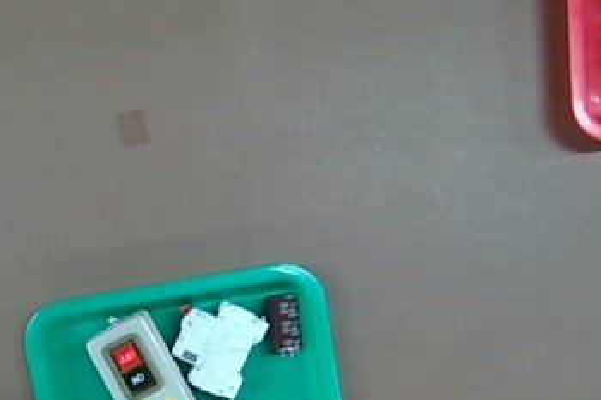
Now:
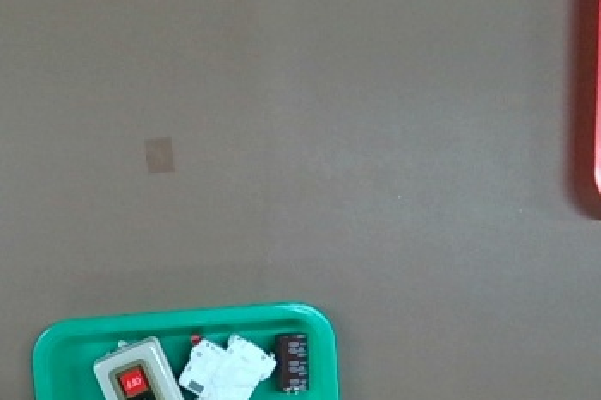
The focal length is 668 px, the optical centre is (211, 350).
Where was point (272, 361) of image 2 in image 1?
[263, 324]
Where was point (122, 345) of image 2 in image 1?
[113, 321]
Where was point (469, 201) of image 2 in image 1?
[448, 145]
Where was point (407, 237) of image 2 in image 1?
[389, 188]
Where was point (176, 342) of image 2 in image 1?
[166, 314]
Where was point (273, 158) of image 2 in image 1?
[247, 120]
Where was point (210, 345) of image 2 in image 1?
[200, 314]
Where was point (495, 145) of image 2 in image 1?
[470, 85]
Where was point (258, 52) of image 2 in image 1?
[222, 13]
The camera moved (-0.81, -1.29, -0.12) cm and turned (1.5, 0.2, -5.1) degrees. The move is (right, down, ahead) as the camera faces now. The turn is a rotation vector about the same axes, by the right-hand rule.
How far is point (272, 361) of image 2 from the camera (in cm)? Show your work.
In image 1: (263, 324)
Lens distortion: small
Corrected for the turn = (263, 324) rotated by (-1.5, -0.2, 5.1) degrees = (262, 346)
Disparity in y = 346 - 361 = -15 px
Pixels from centre = 346 - 350 = -4 px
Depth = (focal length * move down - pixels from centre * move ahead) / disparity = (668 * (-1.29) - (-4) * (-0.12)) / (-15) = (-861.72 - 0.48) / (-15) = -862.2 / (-15) = 57.5 cm
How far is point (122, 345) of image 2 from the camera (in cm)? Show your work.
In image 1: (113, 321)
Lens distortion: small
Corrected for the turn = (113, 321) rotated by (-1.5, -0.2, 5.1) degrees = (113, 330)
Disparity in y = 330 - 345 = -15 px
Pixels from centre = 330 - 350 = -20 px
Depth = (focal length * move down - pixels from centre * move ahead) / disparity = (668 * (-1.29) - (-20) * (-0.12)) / (-15) = (-861.72 - 2.4) / (-15) = -864.12 / (-15) = 57.6 cm
